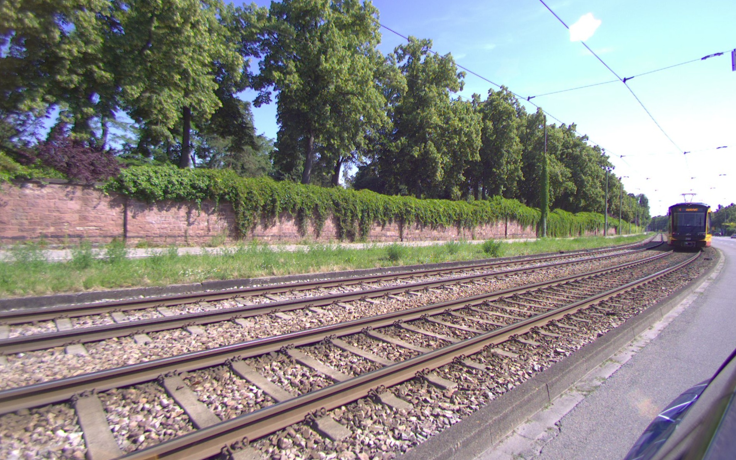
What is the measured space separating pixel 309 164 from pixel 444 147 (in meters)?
14.6

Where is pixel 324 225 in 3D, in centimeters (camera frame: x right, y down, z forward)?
(-222, -21, 1964)

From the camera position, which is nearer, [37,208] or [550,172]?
[37,208]

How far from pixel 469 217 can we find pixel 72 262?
2600 cm

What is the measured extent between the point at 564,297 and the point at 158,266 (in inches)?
345

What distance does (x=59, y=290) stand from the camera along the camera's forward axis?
6.22m

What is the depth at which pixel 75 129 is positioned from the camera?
38.1 metres

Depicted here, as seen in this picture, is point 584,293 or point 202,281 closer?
point 202,281

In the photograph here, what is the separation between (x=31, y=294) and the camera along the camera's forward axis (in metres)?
5.93

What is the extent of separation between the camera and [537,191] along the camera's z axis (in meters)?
39.4

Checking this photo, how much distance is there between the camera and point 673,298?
7855 millimetres

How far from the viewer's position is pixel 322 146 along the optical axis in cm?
2143

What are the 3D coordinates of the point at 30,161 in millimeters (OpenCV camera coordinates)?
(-10191, -1988, 11397)

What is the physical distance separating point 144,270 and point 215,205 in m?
7.97

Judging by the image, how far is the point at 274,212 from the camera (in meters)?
17.2

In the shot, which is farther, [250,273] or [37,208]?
[37,208]

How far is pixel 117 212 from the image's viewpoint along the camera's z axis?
510 inches

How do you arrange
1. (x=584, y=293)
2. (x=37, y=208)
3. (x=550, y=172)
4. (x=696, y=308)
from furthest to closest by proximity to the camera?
(x=550, y=172)
(x=37, y=208)
(x=584, y=293)
(x=696, y=308)

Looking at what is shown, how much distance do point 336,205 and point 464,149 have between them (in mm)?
16574

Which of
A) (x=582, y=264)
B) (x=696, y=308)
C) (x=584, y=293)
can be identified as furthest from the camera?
(x=582, y=264)

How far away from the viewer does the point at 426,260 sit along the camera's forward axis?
13.0 meters

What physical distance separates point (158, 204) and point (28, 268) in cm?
687

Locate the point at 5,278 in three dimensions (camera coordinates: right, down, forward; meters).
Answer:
(-6.11, 0.78, 6.38)
